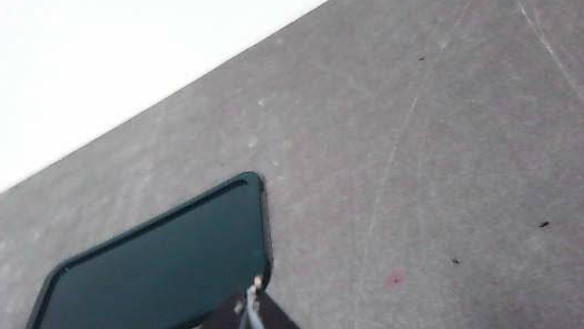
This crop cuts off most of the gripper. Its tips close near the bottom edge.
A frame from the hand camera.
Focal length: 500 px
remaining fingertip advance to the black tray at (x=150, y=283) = 29.4 cm
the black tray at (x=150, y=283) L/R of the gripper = left
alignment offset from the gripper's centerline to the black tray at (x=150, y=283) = left by 8.9 cm and down by 16.0 cm
